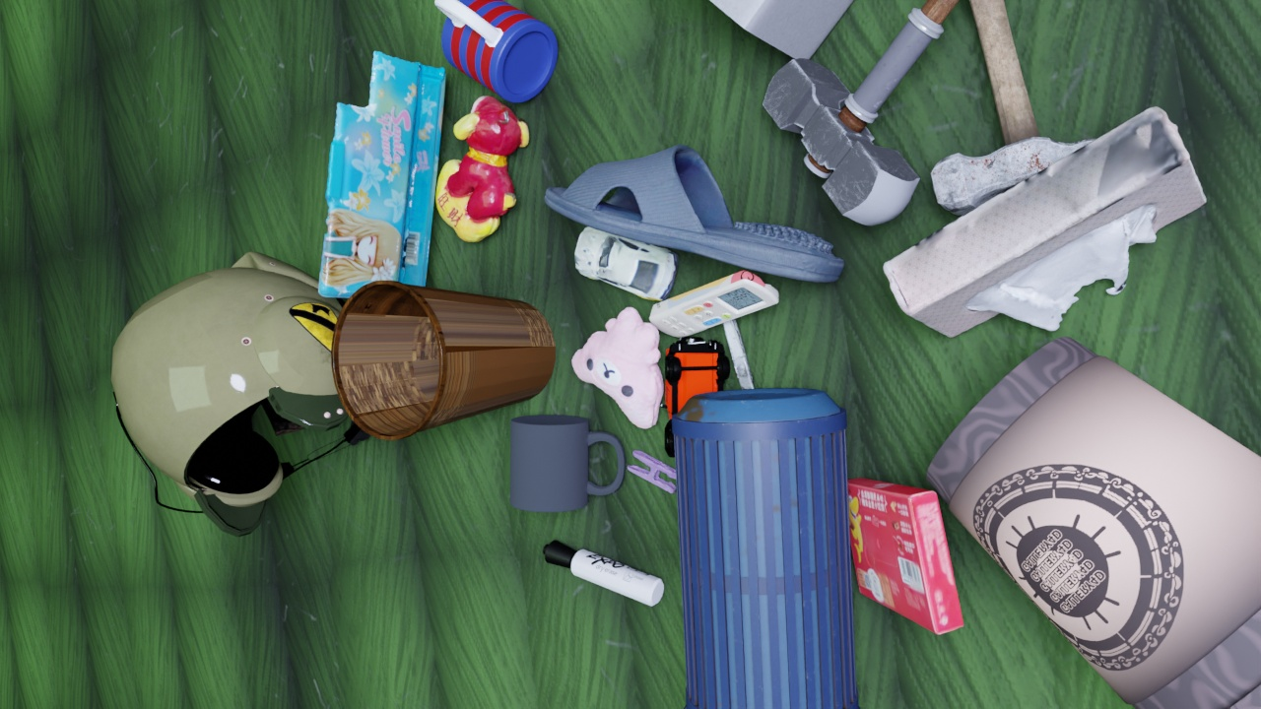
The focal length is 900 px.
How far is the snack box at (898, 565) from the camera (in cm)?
63.2
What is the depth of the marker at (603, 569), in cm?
82.8
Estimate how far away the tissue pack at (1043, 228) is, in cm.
57.9
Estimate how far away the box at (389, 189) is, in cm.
86.7
